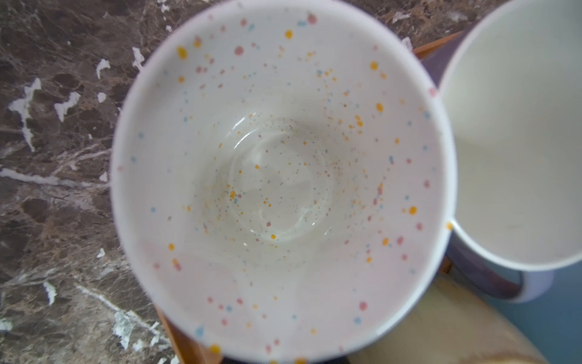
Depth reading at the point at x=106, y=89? 14.1 centimeters
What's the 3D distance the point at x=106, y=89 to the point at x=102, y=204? 7.6 centimeters
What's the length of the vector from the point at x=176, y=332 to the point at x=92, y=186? 11.5 centimeters
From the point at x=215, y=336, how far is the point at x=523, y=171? 15.3 centimeters
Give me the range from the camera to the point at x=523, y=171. 10.2 centimeters
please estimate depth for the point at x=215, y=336 5.2 centimeters
